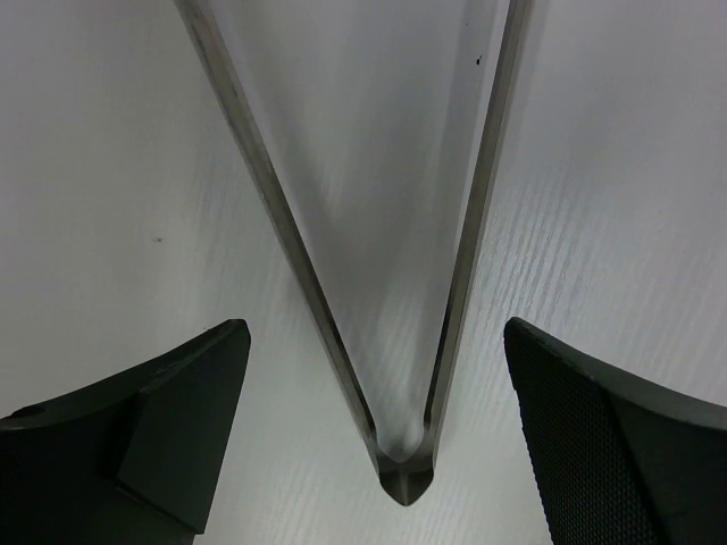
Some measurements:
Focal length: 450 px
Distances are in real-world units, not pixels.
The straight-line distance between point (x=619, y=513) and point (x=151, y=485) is 9 cm.
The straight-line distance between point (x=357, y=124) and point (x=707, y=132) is 13 cm.
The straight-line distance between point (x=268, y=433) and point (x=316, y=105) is 14 cm.
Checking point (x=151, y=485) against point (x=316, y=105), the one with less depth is point (x=151, y=485).
